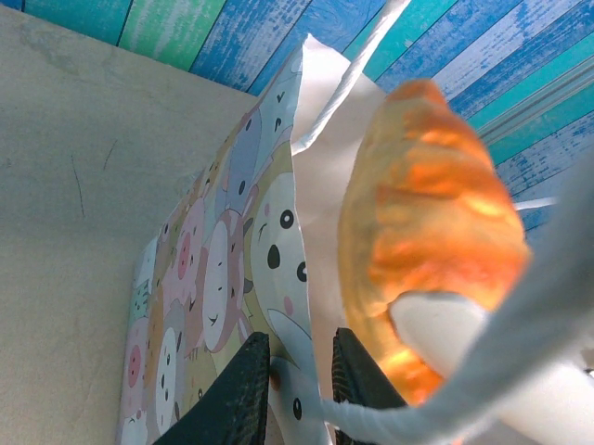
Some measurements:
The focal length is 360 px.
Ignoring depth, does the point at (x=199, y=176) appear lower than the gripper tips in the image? no
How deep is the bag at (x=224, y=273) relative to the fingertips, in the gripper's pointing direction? 45 millimetres
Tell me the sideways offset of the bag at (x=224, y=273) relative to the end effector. 29 millimetres left
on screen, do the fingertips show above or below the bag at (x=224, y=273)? below
